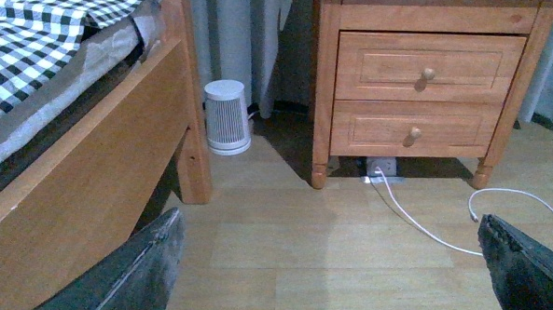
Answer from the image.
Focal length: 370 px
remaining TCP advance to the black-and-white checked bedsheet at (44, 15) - 34.0 centimetres
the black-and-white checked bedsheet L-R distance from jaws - left by 28.2 centimetres
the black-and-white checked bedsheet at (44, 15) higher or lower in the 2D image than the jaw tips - higher
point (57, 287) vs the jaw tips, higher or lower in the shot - lower
